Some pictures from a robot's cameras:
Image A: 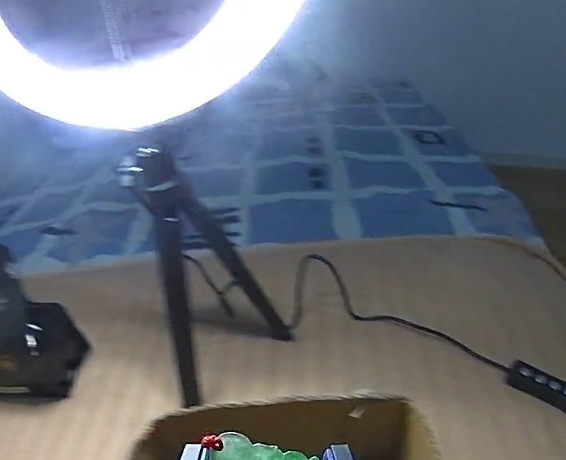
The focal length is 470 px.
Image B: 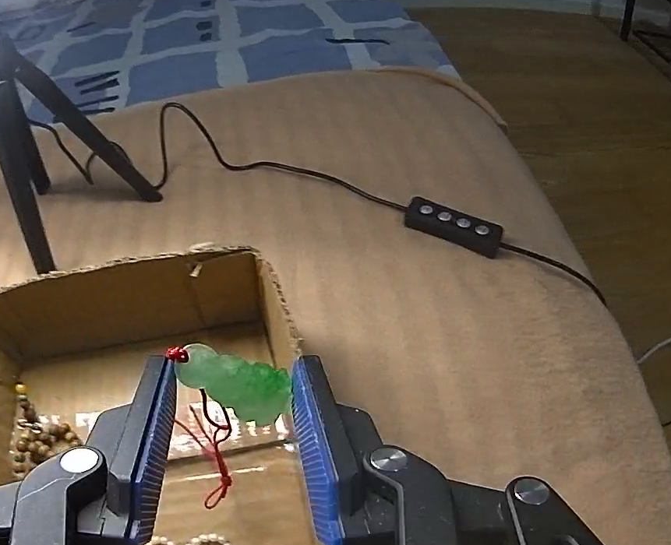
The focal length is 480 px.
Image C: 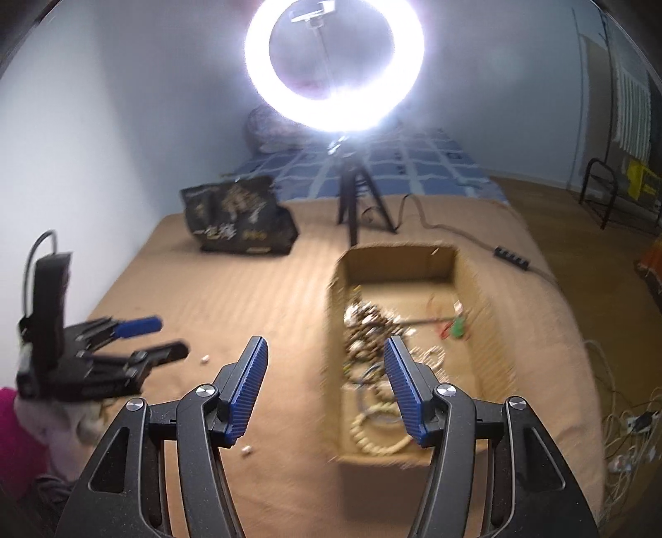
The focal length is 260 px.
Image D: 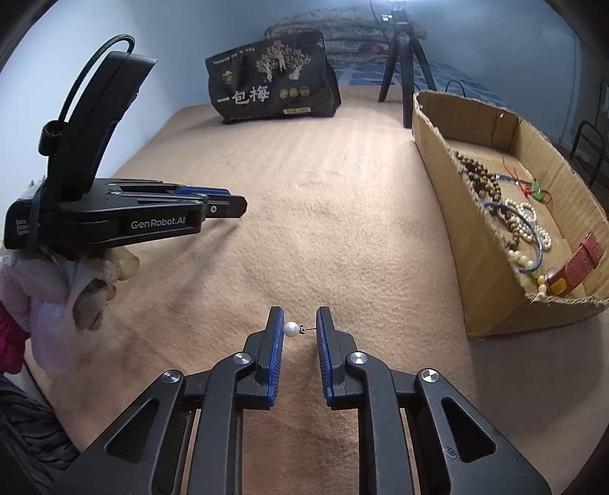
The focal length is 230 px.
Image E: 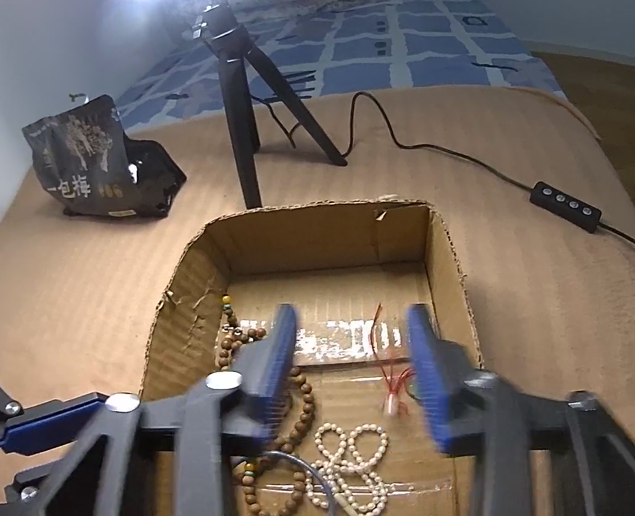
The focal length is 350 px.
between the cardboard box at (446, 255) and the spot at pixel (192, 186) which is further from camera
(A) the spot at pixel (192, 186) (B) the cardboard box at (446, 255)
(A)
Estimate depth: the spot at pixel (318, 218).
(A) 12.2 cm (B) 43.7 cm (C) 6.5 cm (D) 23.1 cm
(D)
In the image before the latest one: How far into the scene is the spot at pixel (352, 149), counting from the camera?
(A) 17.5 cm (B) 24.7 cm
(B)
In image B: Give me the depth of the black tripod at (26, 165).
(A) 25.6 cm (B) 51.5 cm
(A)
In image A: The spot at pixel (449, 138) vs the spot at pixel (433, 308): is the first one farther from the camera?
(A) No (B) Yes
(B)
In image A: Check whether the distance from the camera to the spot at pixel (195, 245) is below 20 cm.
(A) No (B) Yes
(A)
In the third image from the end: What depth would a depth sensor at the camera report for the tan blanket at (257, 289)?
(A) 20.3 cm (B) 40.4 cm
(B)
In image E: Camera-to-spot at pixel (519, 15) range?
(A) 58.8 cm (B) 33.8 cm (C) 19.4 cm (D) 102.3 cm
(D)
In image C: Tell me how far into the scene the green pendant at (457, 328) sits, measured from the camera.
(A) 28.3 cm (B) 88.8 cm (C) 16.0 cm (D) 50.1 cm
(A)
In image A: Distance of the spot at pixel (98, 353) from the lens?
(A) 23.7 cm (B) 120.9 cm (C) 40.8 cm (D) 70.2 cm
(C)
